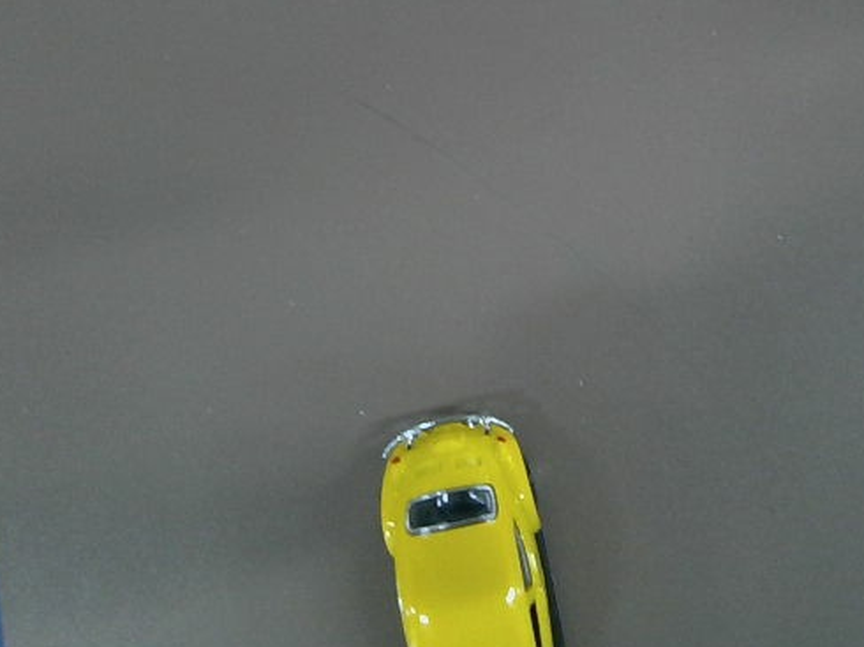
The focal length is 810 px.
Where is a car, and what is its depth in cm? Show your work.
Location: (462, 528)
Opposite edges: (392, 556), (539, 529)
Apparent span = √((539 − 392)² + (556 − 529)²) = 149 px
Real span ≈ 4.4 cm
Distance = focal length × real span / apparent span = 810 × 4.4 / 149 = 23.9 cm
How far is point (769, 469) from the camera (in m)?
0.262
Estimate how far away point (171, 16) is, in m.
0.287
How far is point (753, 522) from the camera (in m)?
0.260
